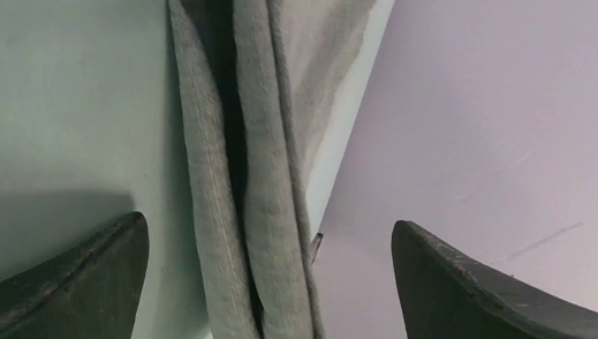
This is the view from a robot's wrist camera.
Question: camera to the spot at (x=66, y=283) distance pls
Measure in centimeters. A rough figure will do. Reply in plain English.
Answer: Seen from the camera, the spot at (x=66, y=283) lies at a depth of 9 centimeters.

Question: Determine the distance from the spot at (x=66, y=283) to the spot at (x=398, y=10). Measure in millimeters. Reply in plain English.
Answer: The vector from the spot at (x=66, y=283) to the spot at (x=398, y=10) has a length of 587 millimeters.

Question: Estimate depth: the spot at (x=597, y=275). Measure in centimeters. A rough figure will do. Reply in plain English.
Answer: The spot at (x=597, y=275) lies at roughly 65 centimeters from the camera.

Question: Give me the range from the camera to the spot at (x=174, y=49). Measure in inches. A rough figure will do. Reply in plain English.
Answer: The camera is separated from the spot at (x=174, y=49) by 5 inches.

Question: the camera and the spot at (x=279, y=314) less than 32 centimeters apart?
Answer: Yes

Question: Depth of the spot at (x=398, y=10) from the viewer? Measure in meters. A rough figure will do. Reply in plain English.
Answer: From where the picture was taken, the spot at (x=398, y=10) is about 0.61 meters away.

